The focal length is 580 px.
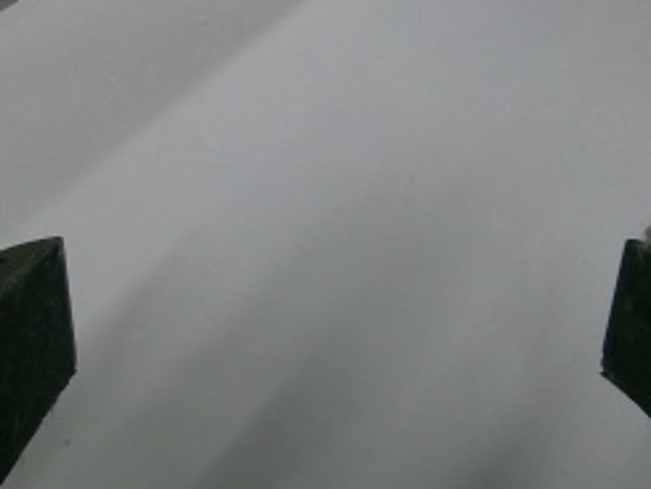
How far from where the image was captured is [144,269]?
0.489ft

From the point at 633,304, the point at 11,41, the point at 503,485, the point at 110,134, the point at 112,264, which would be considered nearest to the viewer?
the point at 633,304

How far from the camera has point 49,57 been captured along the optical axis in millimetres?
190

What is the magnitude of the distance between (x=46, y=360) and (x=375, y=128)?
11.8 centimetres

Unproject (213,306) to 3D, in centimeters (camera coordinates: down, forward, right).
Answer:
(1.6, 14.4, -2.8)

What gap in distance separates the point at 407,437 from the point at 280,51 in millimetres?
126

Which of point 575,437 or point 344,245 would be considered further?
point 344,245

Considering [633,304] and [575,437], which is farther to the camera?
[575,437]

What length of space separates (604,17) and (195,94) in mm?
138

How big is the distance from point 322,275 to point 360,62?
7.8 cm

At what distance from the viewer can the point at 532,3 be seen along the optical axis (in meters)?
0.198

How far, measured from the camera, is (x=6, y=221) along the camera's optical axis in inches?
6.18

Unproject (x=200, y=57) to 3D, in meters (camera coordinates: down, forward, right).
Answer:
(-0.063, 0.189, -0.042)

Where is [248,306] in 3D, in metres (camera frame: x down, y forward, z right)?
(0.015, 0.144, -0.019)

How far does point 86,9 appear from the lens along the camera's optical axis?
20.2 centimetres

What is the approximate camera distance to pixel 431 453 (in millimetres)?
127

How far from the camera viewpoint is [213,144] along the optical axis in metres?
0.170

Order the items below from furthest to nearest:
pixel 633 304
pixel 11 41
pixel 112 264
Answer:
pixel 11 41
pixel 112 264
pixel 633 304

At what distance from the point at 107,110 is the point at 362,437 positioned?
0.124 m

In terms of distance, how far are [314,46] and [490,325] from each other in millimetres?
107

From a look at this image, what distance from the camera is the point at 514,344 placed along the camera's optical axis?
13.9 cm

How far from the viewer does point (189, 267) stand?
0.491 feet

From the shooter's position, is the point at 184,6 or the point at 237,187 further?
the point at 184,6
